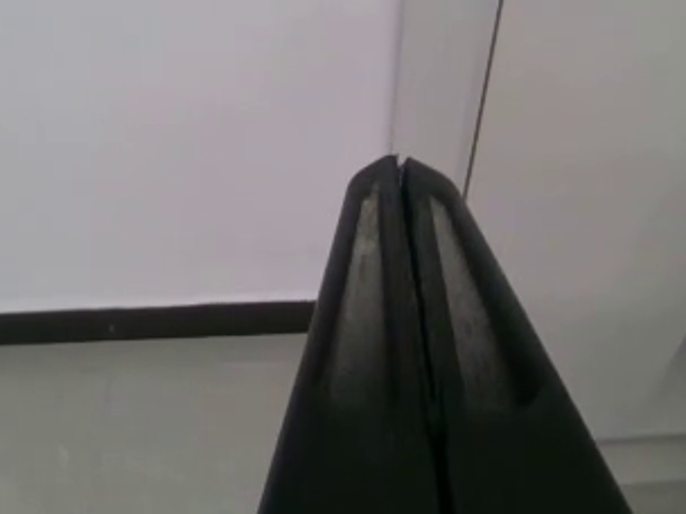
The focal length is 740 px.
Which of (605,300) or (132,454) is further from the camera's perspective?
(132,454)

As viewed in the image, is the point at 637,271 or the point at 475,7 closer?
the point at 475,7

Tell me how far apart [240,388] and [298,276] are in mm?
190

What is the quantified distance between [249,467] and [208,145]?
452mm

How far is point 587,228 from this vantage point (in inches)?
25.16

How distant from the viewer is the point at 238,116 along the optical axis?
86.8 centimetres

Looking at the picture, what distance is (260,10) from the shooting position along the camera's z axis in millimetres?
774

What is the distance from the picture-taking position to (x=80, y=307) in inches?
42.77

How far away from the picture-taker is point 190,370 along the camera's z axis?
43.82 inches

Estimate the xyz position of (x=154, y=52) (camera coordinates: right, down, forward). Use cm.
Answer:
(-21.2, -22.7, 79.9)

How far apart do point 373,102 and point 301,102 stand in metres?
0.087

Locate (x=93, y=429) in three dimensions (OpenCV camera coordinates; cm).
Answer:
(-35.9, 24.6, 105.3)

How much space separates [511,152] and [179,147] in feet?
1.553

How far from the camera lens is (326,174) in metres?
0.947

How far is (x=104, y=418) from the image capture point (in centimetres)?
106.3

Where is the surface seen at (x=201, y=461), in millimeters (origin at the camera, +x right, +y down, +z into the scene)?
(-200, 285, 1036)

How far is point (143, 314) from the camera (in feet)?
3.596

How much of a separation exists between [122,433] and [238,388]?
17.3 cm

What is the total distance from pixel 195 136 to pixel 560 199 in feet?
1.531

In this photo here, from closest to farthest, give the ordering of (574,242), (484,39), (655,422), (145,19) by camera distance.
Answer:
(484,39), (574,242), (145,19), (655,422)

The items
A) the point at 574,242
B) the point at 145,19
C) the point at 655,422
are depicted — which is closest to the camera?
the point at 574,242

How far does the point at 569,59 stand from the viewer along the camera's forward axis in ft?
1.650

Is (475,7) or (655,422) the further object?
(655,422)
